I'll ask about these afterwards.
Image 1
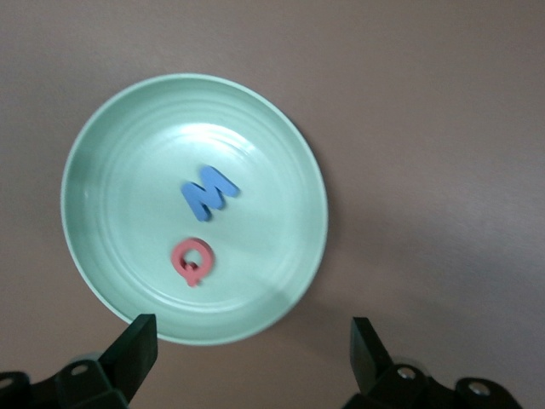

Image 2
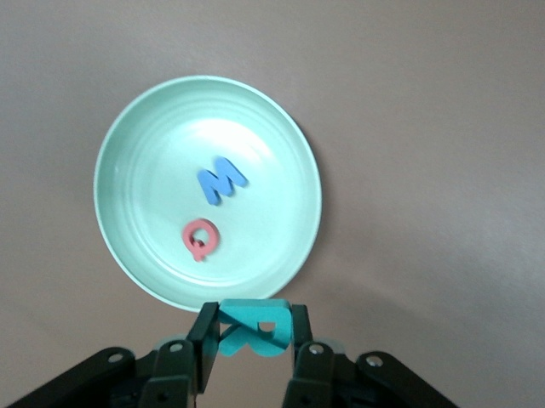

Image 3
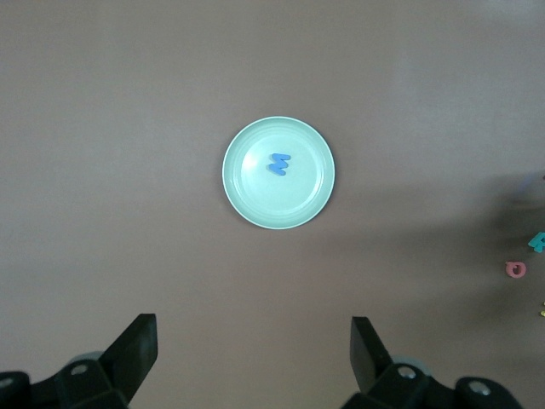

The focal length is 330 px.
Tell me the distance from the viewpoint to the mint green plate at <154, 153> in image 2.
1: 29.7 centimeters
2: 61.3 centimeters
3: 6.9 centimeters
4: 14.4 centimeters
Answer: 1
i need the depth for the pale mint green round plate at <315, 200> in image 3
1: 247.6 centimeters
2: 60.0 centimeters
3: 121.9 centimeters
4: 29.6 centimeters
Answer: 2
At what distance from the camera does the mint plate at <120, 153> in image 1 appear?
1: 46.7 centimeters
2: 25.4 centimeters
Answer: 2
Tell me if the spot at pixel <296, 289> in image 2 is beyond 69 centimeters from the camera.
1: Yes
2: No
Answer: 2
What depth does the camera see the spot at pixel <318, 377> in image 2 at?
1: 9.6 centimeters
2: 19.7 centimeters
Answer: 1
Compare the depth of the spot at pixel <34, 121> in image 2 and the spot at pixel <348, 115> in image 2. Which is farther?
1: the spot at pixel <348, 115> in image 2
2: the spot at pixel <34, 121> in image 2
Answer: 2
